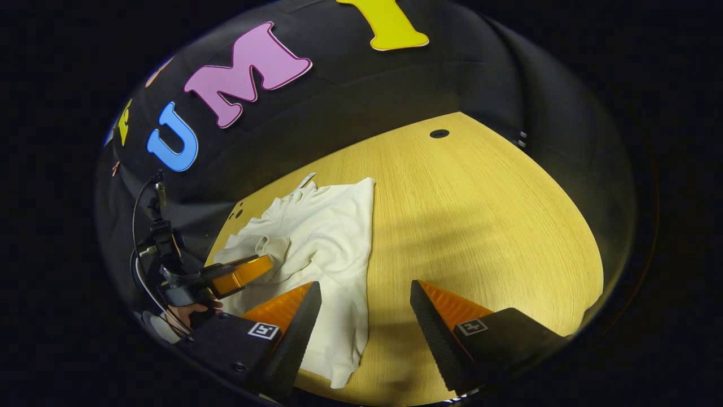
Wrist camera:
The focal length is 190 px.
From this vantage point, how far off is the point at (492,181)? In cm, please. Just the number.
26.8

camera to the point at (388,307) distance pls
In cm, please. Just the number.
20.8

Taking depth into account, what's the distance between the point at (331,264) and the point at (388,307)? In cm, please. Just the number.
12.0

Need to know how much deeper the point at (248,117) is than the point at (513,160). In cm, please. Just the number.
15.5

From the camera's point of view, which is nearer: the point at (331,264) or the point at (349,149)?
point at (331,264)

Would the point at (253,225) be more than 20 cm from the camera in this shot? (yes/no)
Yes.

